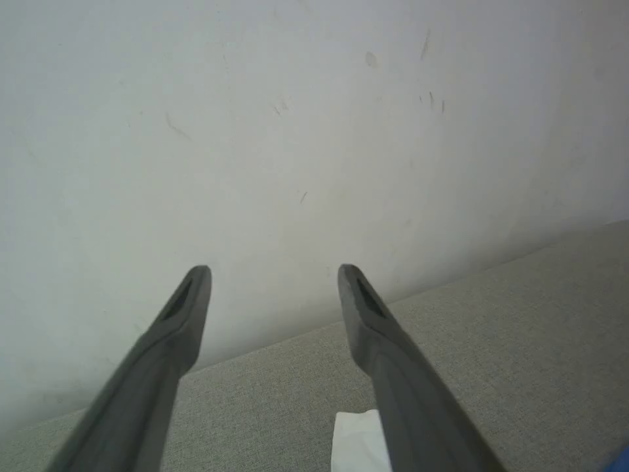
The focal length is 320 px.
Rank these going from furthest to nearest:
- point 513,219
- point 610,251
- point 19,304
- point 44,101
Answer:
1. point 513,219
2. point 610,251
3. point 19,304
4. point 44,101

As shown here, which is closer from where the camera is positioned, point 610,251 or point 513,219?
point 610,251

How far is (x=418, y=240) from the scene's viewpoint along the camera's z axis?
51.9 centimetres

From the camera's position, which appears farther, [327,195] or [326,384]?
[327,195]

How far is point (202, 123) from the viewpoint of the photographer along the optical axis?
0.320m

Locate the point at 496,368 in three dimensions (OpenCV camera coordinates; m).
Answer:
(0.178, 0.130, 0.317)

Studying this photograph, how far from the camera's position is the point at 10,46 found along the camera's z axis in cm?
23.1

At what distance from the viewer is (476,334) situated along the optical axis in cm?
35.8

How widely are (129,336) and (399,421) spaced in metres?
0.468

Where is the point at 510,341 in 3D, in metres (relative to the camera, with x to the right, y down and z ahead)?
(0.206, 0.111, 0.345)

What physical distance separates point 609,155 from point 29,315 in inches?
35.96

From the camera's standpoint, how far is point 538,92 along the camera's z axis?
17.64 inches

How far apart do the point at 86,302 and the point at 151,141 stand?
22.8 cm

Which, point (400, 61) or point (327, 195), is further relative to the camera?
point (327, 195)

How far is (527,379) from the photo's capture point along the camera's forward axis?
0.999 ft

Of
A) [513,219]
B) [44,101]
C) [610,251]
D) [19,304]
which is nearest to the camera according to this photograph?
[44,101]

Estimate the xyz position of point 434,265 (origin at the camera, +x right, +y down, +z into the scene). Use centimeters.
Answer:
(20.3, 5.1, 56.4)

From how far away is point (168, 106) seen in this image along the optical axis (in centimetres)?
30.0

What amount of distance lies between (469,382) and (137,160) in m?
0.391

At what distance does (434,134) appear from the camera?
1.398ft

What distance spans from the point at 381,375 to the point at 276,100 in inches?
12.48

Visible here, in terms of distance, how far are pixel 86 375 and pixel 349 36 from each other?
21.99 inches

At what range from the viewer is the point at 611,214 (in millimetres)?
678
